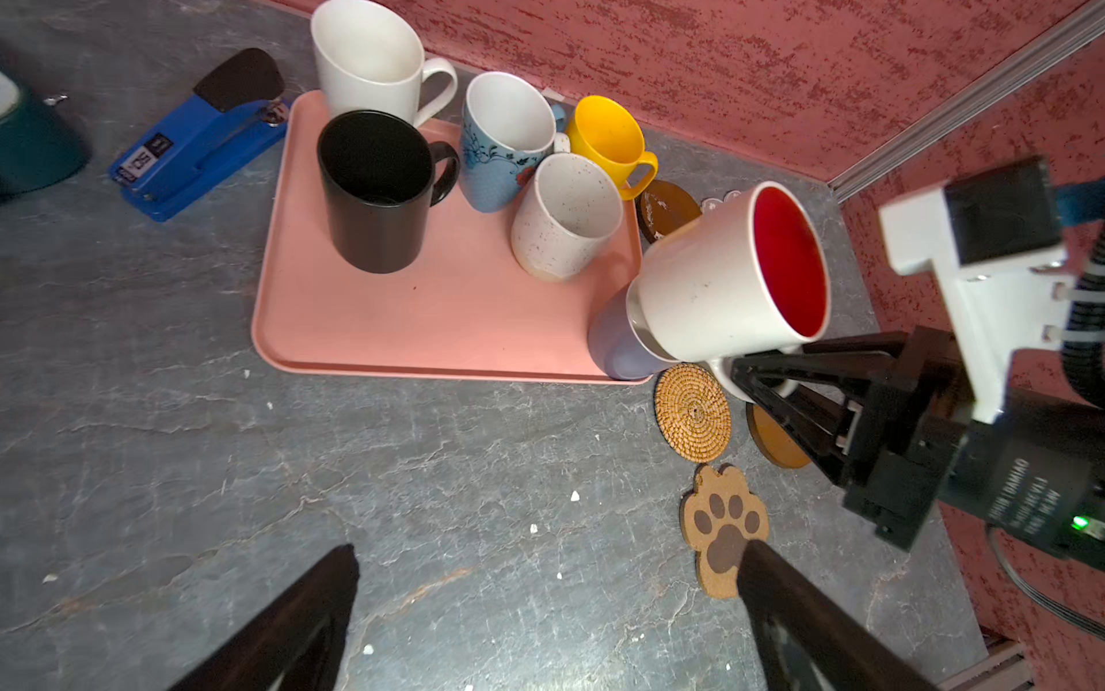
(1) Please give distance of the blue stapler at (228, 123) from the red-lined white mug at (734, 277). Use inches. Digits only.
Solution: 15.6
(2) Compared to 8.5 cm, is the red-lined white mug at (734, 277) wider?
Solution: yes
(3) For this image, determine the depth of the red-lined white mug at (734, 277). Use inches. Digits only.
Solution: 7.8
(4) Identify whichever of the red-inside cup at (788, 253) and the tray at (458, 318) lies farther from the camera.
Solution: tray
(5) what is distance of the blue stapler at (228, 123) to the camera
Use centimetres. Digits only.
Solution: 31.6
